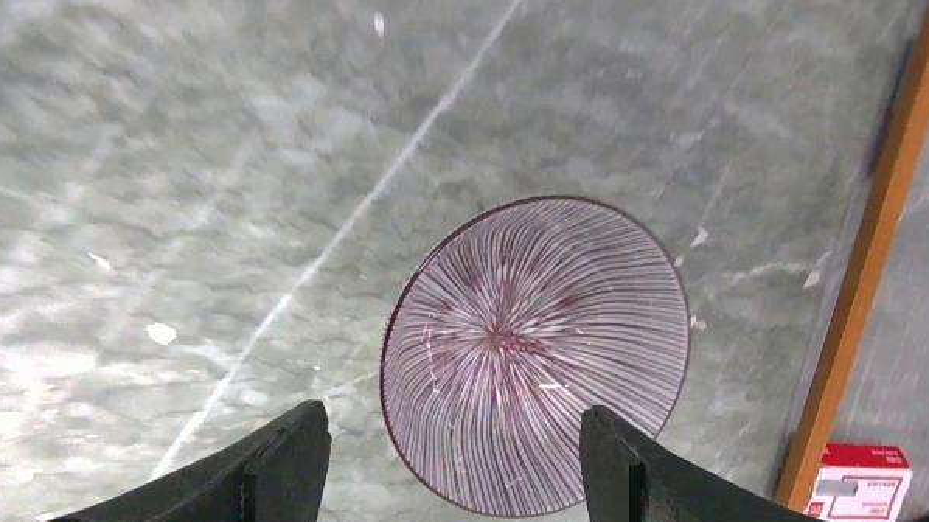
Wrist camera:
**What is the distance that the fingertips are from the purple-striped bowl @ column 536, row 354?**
10.8 cm from the fingertips.

